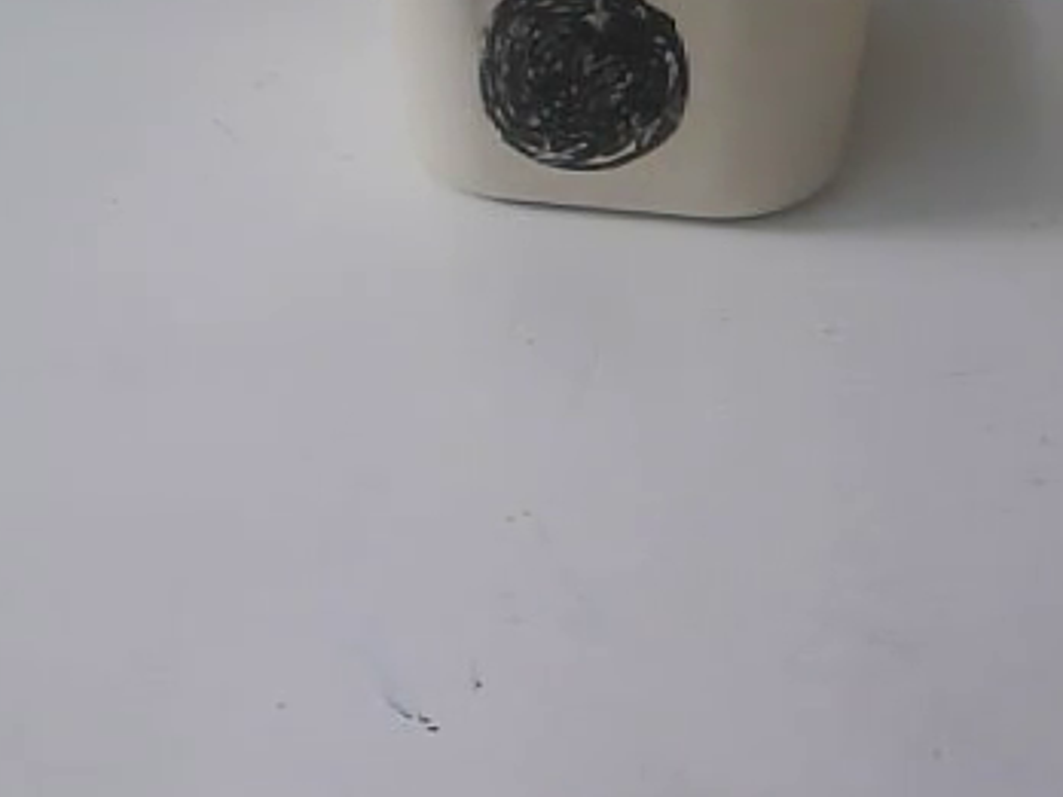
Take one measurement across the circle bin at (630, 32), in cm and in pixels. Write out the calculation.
Physical span: about 14.8 cm
Edges: (395, 36), (862, 36)
Apparent span = 862 - 395 = 467 px
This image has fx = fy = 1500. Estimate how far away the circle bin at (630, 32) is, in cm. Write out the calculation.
Distance = focal length * physical span / apparent span = 1500 * 14.8 / 467 = 47.5 cm
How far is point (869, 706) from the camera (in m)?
0.333
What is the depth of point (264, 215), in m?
0.509
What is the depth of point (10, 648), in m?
0.342
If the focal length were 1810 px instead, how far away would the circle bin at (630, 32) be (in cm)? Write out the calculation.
Distance = focal length * physical span / apparent span = 1810 * 14.8 / 467 = 57.4 cm
